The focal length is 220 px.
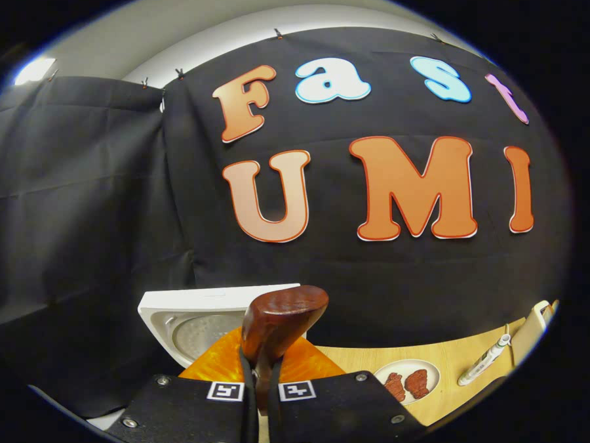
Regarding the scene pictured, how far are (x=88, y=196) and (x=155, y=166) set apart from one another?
0.331 m

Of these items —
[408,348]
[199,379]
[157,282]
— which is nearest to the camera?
[199,379]

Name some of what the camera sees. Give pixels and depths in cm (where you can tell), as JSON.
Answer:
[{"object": "plate", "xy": [406, 382]}, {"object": "spoon", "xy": [283, 321], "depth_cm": 7.7}, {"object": "lid", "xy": [195, 321], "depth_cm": 23.1}]

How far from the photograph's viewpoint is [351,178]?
56.5cm

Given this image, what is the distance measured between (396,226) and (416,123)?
345mm

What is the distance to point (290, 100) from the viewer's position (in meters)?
0.577

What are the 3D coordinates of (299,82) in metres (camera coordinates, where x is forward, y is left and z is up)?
(0.551, -0.040, 0.520)

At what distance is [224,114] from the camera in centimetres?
66.4

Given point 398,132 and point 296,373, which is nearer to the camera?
point 296,373

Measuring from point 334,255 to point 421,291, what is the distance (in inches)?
12.61

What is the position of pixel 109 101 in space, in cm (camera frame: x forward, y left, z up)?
(45.1, 70.8, 58.7)

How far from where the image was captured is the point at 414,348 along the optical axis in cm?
46.4

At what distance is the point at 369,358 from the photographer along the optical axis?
0.476 m

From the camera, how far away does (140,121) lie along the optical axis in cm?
61.7

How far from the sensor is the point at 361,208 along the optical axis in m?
0.569

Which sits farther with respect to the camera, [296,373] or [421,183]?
[421,183]

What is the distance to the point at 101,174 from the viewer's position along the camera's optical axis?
0.469 m

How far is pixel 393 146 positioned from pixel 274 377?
0.603 m
